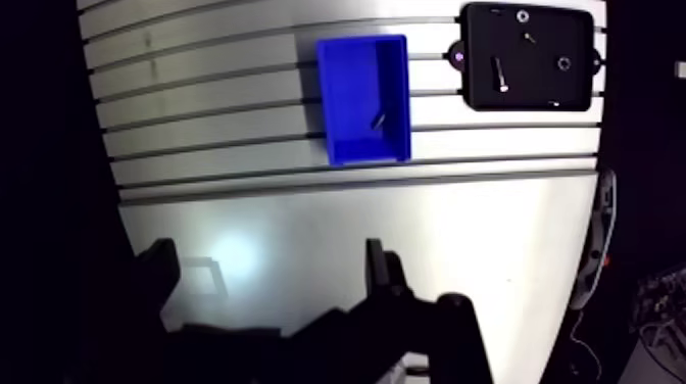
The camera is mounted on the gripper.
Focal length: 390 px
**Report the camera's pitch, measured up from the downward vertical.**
22°

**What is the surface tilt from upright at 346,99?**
88°

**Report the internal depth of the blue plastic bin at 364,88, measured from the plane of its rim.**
7.1 cm

